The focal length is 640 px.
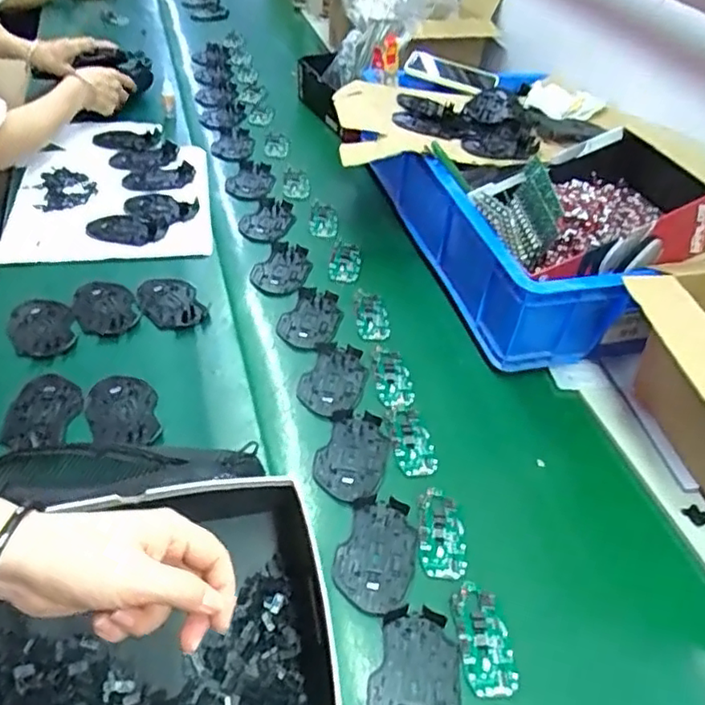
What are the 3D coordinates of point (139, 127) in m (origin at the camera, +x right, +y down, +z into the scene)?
(-0.393, -0.415, 1.188)

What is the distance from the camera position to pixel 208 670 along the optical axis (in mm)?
502

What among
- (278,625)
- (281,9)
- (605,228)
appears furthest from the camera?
(281,9)

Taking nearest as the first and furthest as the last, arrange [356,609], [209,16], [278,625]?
[278,625]
[356,609]
[209,16]

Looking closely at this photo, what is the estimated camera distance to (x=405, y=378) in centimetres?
79.9

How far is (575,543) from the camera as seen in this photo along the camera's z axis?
677 millimetres

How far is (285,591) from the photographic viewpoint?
52.9cm

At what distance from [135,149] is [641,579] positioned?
40.65 inches

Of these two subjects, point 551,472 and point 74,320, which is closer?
point 551,472

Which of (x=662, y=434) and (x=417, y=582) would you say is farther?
(x=662, y=434)

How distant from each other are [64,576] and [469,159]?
80.8 cm

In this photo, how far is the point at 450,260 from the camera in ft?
3.25

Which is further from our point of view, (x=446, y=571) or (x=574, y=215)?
(x=574, y=215)

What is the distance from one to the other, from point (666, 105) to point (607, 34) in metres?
0.17

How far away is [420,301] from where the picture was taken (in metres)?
0.95

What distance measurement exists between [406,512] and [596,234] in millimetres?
425

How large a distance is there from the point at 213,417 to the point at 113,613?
0.37 m

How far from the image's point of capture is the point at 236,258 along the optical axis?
0.96 m

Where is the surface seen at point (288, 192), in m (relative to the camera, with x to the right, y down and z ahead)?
(-0.111, -0.279, 1.124)

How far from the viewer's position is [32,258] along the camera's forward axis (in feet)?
3.04

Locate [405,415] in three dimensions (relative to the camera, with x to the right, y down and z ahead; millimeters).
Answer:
(62, 74, 761)

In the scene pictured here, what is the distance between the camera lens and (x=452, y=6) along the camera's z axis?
1.37 metres

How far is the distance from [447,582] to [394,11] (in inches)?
47.36
